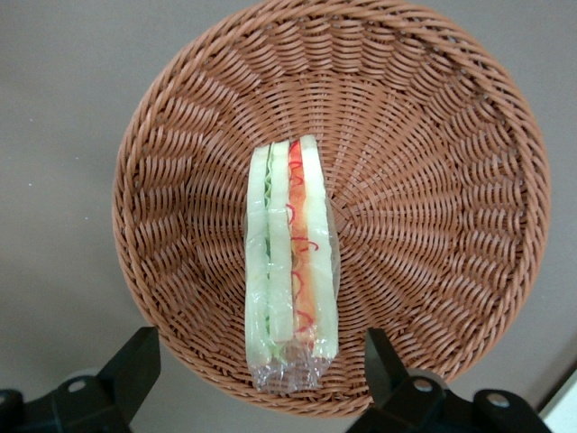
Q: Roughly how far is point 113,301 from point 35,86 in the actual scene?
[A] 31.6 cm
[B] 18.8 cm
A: [B] 18.8 cm
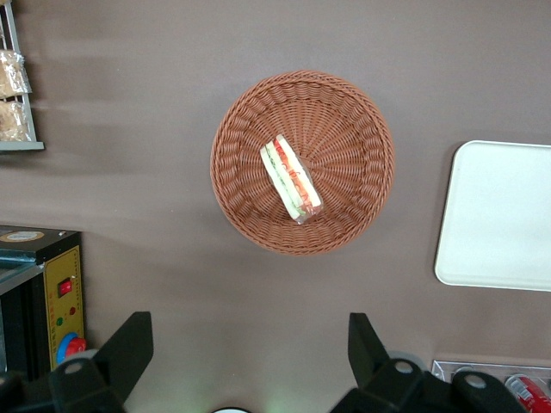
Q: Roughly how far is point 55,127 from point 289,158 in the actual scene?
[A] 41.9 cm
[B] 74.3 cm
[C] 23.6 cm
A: [A] 41.9 cm
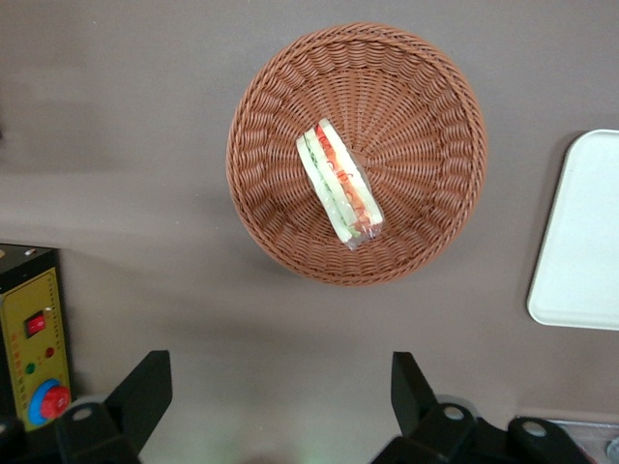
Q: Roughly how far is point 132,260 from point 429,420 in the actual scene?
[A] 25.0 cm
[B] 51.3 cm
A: [B] 51.3 cm
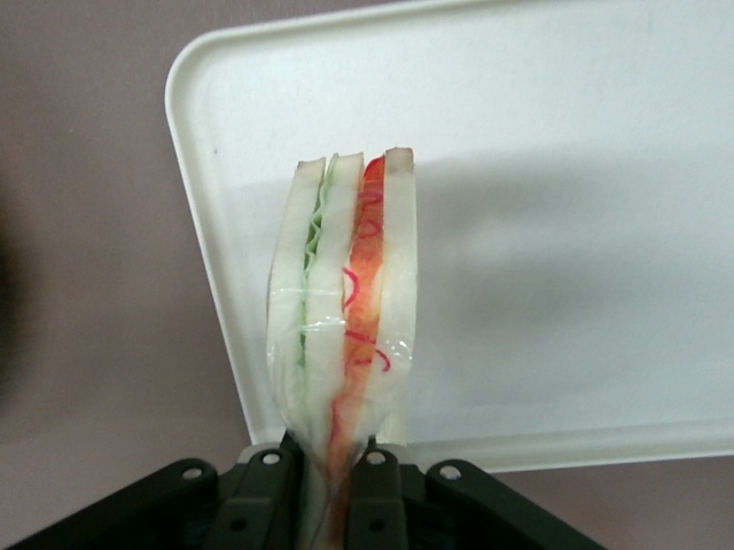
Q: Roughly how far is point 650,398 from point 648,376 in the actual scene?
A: 1.6 cm
